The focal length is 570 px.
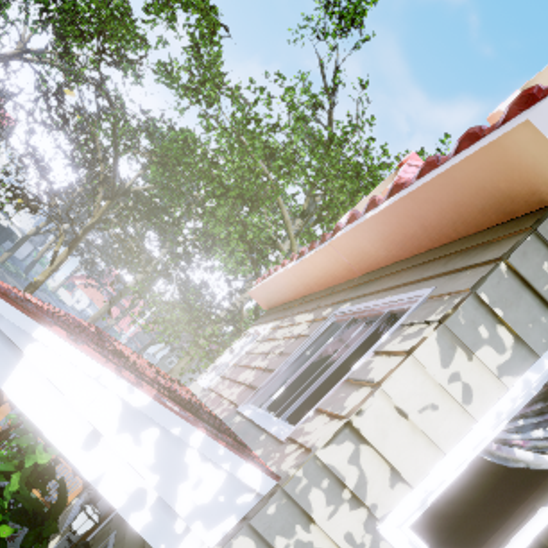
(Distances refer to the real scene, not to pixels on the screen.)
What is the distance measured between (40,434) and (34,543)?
2.82 metres

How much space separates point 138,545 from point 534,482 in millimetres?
4551

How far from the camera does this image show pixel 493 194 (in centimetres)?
391

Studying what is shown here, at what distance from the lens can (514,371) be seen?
338 cm

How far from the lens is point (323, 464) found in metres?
3.09

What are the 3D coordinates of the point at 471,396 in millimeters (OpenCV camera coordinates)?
(1035, 677, 3307)

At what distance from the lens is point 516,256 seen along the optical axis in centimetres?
347

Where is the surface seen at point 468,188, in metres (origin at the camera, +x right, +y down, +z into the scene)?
(1.21, -0.53, 4.05)

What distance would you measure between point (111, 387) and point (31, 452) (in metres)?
5.07

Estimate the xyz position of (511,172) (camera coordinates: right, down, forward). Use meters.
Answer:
(1.32, -0.56, 3.66)

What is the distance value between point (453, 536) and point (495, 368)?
169 inches

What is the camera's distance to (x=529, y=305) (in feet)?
11.3

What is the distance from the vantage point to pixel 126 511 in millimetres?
2861

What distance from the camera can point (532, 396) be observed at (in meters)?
3.41

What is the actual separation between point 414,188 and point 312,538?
261cm

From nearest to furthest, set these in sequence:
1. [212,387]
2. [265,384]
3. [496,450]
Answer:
[496,450] < [265,384] < [212,387]

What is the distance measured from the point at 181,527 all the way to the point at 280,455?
2.49 feet

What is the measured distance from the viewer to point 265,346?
7472 mm

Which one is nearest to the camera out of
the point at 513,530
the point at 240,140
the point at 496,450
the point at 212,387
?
the point at 496,450

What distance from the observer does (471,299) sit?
3393mm

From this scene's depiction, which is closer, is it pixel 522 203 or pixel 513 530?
pixel 522 203

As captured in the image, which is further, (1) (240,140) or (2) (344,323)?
(1) (240,140)
